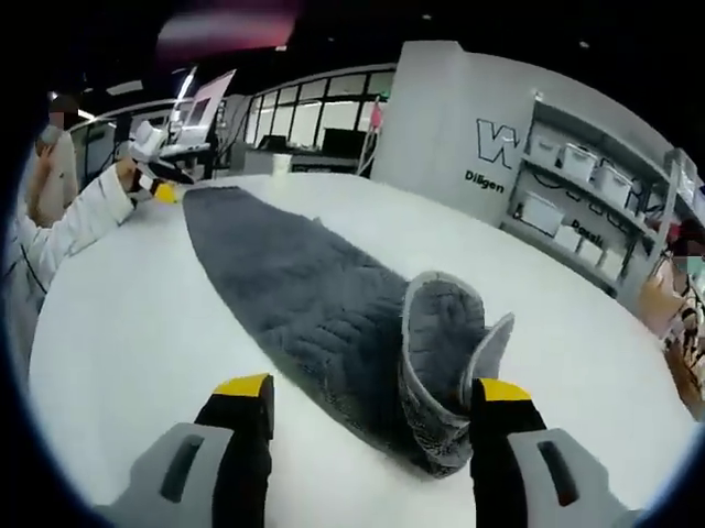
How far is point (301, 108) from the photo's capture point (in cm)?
399.7

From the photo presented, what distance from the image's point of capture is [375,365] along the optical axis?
0.522ft

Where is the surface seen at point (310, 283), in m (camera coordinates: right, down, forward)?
(-0.054, 0.009, 0.227)

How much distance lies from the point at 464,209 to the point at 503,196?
1.599ft

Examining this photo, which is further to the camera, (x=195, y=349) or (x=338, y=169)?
(x=338, y=169)

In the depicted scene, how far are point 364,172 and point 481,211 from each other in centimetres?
150.9

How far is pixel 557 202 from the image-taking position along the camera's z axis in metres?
1.655

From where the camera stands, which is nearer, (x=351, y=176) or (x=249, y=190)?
(x=249, y=190)

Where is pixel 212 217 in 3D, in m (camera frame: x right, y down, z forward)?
(-0.262, -0.098, 0.330)

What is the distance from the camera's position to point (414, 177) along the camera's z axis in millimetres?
2565

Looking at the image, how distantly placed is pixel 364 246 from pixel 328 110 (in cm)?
453.6

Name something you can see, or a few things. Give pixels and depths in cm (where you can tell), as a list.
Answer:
- white sleeve [72,215]
- towel [297,281]: 22.6 cm

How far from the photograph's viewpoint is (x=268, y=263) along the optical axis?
0.799 feet

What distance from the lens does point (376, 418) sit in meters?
0.129

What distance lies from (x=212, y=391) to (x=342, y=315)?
4.86 inches

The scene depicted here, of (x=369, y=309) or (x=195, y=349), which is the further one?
(x=369, y=309)

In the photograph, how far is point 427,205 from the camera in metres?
0.818

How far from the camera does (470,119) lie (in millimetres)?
1952
